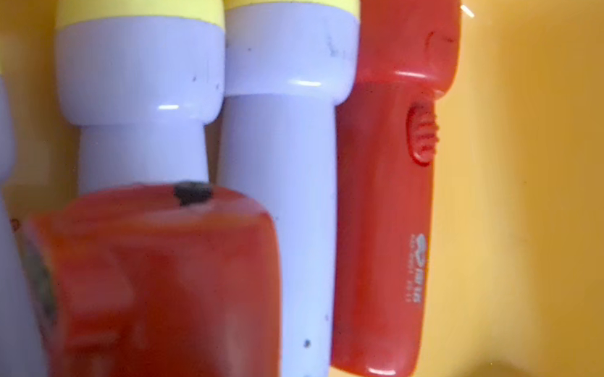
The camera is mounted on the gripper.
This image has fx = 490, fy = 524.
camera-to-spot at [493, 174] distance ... 10.2 inches
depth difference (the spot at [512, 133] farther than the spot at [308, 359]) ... 4.7 inches
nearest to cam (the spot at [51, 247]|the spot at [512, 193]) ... The spot at [51, 247]
